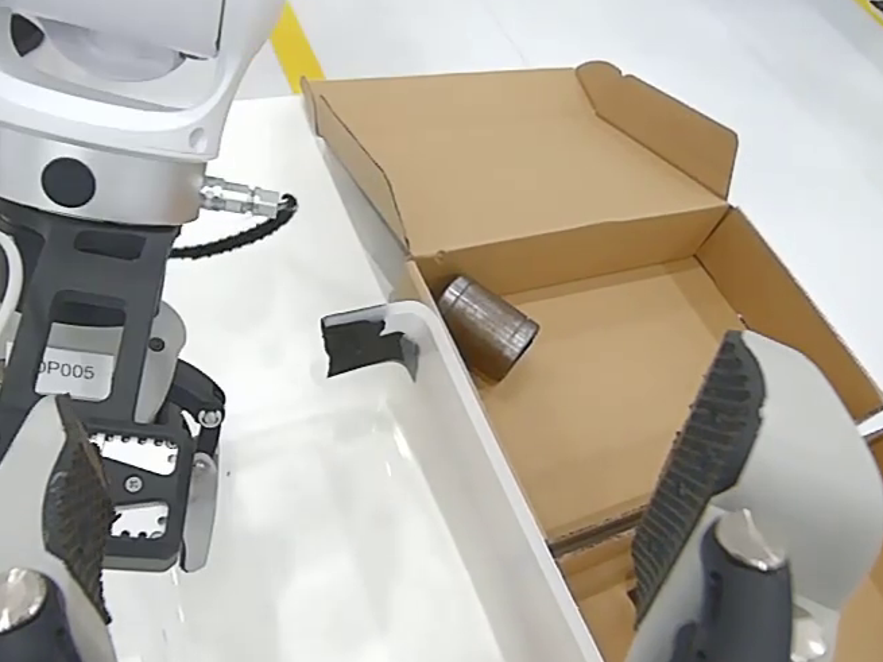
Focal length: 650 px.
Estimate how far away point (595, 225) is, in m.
0.513
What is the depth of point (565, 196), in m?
0.542
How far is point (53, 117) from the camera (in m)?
0.188
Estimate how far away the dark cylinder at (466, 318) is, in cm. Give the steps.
Actual size ≈ 7.4 cm
Endpoints: (437, 296), (520, 359)
Size in the image = √((520 − 437)² + (359 − 296)²) = 104 px
Distance from the camera = focal length × actual size ÷ size in the image = 650 × 7.4 ÷ 104 = 46.2 cm
